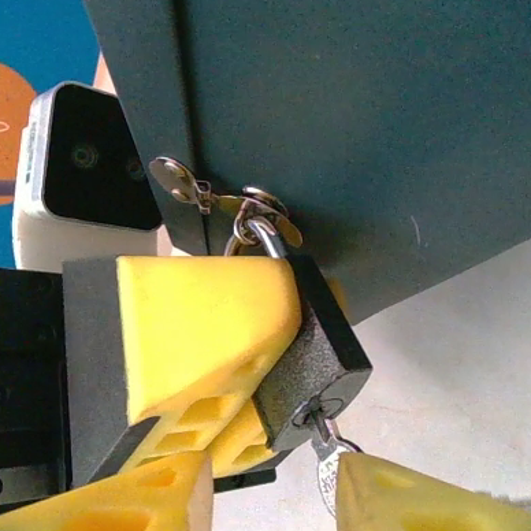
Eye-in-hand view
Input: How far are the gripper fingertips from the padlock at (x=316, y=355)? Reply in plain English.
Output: Roughly 2.3 centimetres.
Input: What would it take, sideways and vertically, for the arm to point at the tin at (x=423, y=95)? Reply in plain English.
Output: Move 1.9 centimetres to the right and 6.3 centimetres up.
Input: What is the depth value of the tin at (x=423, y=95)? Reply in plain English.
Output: The camera is 7.2 centimetres from the tin at (x=423, y=95).
